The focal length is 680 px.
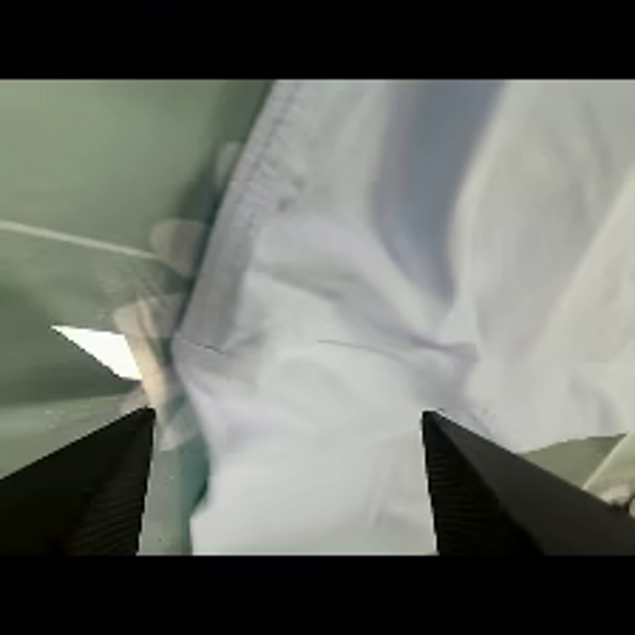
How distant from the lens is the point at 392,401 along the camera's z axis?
0.263m

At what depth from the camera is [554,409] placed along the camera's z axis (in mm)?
379

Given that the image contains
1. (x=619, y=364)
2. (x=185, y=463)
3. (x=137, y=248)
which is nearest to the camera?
(x=137, y=248)

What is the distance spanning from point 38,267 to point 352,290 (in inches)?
3.80

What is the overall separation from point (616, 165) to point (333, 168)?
14.4 centimetres

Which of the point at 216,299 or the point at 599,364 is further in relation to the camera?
the point at 599,364

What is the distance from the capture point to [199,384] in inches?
7.55

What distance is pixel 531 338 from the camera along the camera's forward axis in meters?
0.307

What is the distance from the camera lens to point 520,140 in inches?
8.39

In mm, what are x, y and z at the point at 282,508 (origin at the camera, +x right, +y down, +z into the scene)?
(-5, 69, 262)

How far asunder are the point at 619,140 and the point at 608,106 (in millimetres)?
22

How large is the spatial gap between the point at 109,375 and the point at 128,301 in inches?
0.86

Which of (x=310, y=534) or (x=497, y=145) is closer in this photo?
(x=497, y=145)

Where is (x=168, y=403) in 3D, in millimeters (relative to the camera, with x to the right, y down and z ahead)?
(-35, 21, 188)

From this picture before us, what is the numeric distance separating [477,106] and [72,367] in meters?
0.129

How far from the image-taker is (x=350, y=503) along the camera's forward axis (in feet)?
0.970

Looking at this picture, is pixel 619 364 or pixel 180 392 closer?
pixel 180 392

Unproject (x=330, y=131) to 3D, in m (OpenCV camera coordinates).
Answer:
(0.008, -0.047, 0.164)

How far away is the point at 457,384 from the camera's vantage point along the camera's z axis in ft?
0.940

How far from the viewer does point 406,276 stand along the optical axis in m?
0.218

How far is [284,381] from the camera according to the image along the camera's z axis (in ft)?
0.703

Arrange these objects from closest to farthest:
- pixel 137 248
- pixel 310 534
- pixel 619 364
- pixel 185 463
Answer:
pixel 137 248
pixel 185 463
pixel 310 534
pixel 619 364

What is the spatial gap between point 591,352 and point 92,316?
291mm
